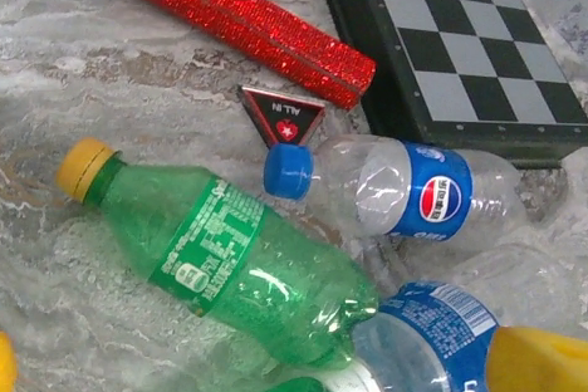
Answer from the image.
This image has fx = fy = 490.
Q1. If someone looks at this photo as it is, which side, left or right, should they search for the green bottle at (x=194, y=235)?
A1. left

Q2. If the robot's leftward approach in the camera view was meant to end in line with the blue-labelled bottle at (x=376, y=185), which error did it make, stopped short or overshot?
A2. overshot

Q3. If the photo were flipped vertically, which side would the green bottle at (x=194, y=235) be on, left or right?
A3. left

